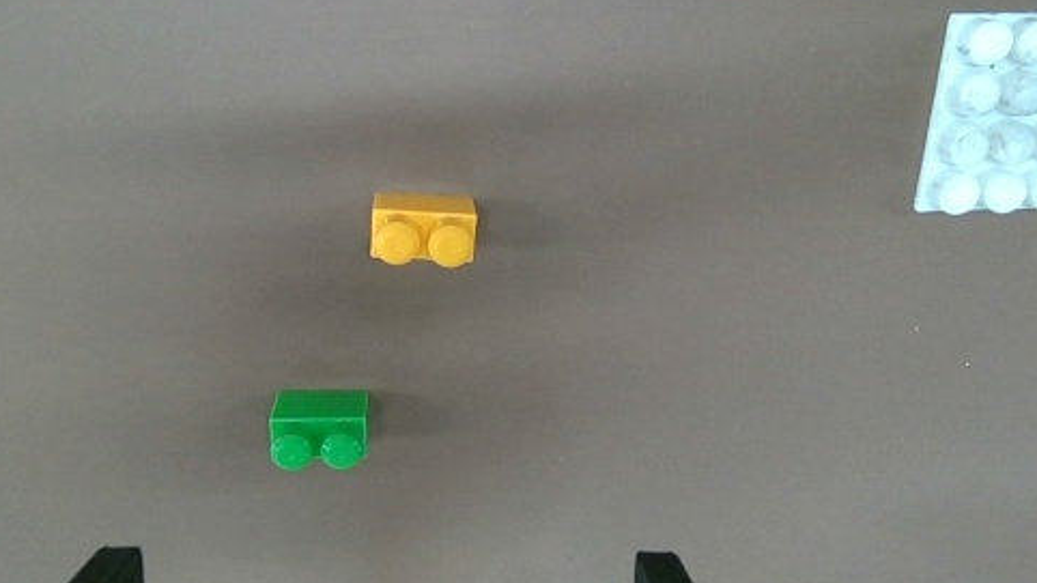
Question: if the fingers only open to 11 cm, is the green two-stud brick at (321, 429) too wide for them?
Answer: no

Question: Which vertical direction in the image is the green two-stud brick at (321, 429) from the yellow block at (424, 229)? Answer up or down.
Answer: down

